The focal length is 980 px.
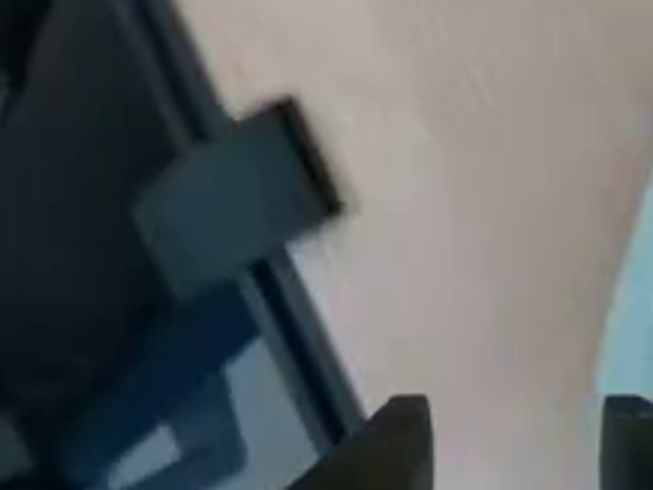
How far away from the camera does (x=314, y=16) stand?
6.89 inches

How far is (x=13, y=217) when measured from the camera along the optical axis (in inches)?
22.92

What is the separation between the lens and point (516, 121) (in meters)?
0.153

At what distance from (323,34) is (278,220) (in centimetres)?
3.7

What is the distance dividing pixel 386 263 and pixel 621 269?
0.159 feet

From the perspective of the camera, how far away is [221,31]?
19.3cm

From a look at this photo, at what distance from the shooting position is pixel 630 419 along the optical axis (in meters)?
0.095

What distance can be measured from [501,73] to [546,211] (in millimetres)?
23

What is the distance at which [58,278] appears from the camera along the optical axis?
58.3cm

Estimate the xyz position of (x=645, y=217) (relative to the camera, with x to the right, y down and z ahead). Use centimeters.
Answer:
(4.7, -0.4, 14.0)

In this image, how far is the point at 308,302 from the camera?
198mm

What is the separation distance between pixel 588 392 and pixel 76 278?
0.463m

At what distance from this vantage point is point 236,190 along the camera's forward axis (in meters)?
0.196

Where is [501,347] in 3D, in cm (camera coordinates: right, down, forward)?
(3.1, 1.8, 17.0)

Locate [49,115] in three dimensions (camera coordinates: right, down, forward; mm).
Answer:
(-156, -74, 574)

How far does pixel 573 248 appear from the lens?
0.503 ft

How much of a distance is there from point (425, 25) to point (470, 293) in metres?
0.047

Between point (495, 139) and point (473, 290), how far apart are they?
0.028 m
